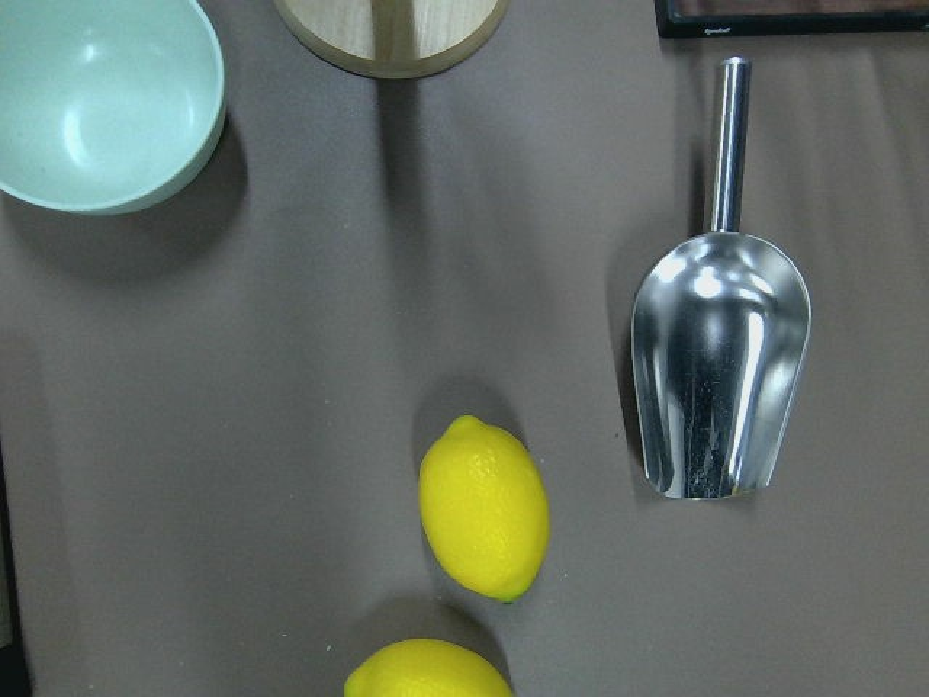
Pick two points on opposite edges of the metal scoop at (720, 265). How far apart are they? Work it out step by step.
Real size ≈ 23.4 cm
Edges: (720, 64), (720, 497)
Apparent size = 497 − 64 = 433 px
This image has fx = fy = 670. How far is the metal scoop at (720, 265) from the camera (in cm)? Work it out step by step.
Distance = focal length × real size ÷ apparent size = 670 × 23.4 ÷ 433 = 36.2 cm
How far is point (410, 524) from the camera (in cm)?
37.1
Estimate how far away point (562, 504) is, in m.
0.378
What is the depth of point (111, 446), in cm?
36.4
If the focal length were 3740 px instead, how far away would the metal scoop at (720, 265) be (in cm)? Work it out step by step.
Distance = focal length × real size ÷ apparent size = 3740 × 23.4 ÷ 433 = 202.1 cm
